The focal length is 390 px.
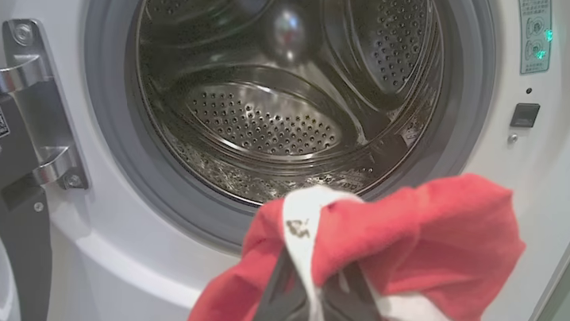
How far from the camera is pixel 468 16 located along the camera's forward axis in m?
0.30

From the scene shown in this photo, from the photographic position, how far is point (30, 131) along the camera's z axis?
32.1 centimetres

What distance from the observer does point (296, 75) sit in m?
0.73

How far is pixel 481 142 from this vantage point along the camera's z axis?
0.35 metres

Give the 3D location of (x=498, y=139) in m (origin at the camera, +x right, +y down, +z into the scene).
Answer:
(0.199, -0.021, 0.351)

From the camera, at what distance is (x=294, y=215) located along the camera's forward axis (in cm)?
10.0

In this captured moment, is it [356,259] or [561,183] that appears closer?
[356,259]

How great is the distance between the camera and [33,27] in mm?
307

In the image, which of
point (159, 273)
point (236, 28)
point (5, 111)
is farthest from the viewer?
point (236, 28)

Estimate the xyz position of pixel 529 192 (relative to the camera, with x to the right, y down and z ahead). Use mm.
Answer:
(241, 31, 363)

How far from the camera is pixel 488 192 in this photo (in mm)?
94

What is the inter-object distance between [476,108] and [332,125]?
0.43 metres

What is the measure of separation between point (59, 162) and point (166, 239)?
0.393 feet

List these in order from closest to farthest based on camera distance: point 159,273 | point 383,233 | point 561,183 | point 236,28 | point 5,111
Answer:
point 383,233
point 5,111
point 561,183
point 159,273
point 236,28

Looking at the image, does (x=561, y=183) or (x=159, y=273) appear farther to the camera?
(x=159, y=273)

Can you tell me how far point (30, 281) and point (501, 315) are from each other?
498 mm

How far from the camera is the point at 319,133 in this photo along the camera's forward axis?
0.76 metres

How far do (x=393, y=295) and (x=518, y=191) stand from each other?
0.33 metres

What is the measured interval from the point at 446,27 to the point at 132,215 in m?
0.33

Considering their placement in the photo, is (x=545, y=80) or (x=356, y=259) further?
(x=545, y=80)

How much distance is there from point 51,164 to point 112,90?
79 mm

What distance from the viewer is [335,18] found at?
66.7cm

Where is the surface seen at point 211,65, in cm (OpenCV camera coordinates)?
(-12.4, -16.0, 70.0)
